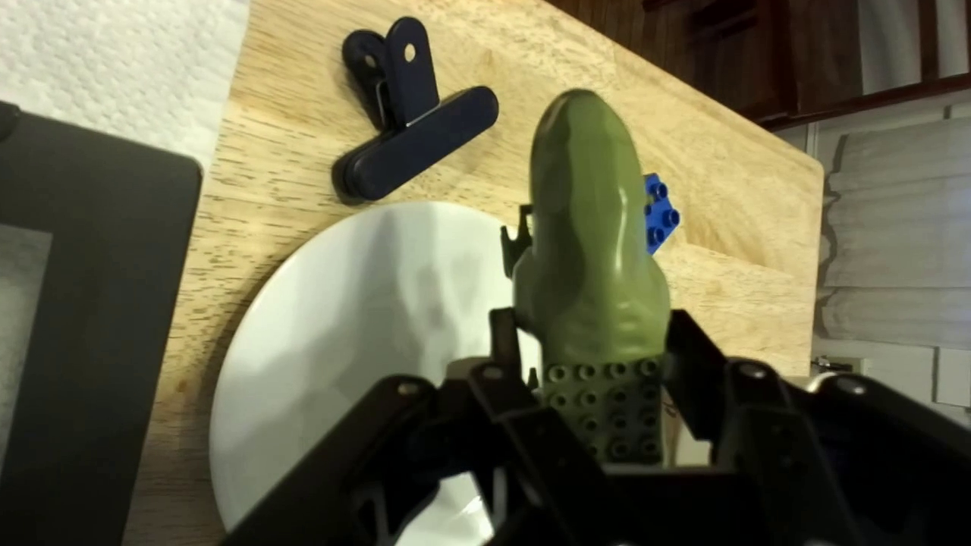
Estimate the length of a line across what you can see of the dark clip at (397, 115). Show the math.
True span ≈ 6.0 cm
Endpoints: (346, 38), (431, 166)
Span in pixels = √((431 - 346)² + (166 - 38)²) = 154 px
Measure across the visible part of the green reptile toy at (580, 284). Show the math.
True span ≈ 4.0 cm
Endpoints: (513, 298), (660, 268)
Span in pixels = √((660 - 513)² + (298 - 268)²) = 150 px
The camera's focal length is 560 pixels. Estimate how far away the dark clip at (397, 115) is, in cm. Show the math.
Distance from the camera = focal length · true span / span in pixels = 560 · 6.0 / 154 = 21.8 cm
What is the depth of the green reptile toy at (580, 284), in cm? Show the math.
Distance from the camera = focal length · true span / span in pixels = 560 · 4.0 / 150 = 14.9 cm
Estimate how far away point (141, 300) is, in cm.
14.1
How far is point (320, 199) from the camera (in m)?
0.22
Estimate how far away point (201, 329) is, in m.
0.20
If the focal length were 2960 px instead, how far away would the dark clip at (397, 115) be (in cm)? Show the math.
Distance from the camera = focal length · true span / span in pixels = 2960 · 6.0 / 154 = 115.3 cm
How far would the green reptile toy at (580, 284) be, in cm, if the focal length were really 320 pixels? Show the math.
Distance from the camera = focal length · true span / span in pixels = 320 · 4.0 / 150 = 8.5 cm
